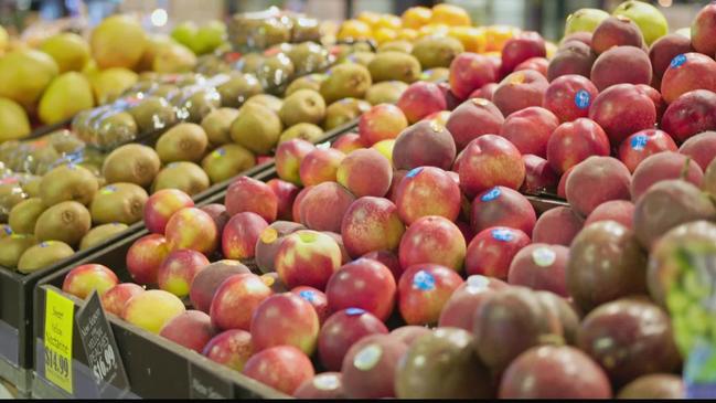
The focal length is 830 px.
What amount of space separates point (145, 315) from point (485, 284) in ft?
2.54

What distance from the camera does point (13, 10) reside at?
7.84 metres

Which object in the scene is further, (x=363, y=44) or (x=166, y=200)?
(x=363, y=44)

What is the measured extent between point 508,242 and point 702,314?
0.73 m

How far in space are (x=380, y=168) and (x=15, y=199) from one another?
1.39 metres

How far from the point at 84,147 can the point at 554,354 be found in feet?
7.87

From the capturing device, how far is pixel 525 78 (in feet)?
7.52

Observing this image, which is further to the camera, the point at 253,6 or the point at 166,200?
the point at 253,6

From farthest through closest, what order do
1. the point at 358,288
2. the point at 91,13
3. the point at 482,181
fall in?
the point at 91,13 > the point at 482,181 > the point at 358,288

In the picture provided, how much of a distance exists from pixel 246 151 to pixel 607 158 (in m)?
1.40

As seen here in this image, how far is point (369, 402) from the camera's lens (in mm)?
1228

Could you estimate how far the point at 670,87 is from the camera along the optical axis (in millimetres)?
1940

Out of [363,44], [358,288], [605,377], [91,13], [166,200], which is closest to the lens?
[605,377]

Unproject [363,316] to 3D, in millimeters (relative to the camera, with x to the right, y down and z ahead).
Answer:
(10, 199, 1446)

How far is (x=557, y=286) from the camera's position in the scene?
1382 mm

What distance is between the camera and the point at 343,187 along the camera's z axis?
2.04 m

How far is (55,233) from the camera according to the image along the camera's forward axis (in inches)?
95.5

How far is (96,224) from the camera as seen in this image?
256 centimetres

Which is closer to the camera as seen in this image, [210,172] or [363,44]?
[210,172]

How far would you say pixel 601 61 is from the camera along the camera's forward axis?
81.4 inches

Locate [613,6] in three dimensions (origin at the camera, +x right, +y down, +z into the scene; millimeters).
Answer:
(2005, -1530, 6531)

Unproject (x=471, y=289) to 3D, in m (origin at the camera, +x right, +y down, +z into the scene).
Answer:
(0.18, 0.14, 1.36)

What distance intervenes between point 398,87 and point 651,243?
6.09 feet
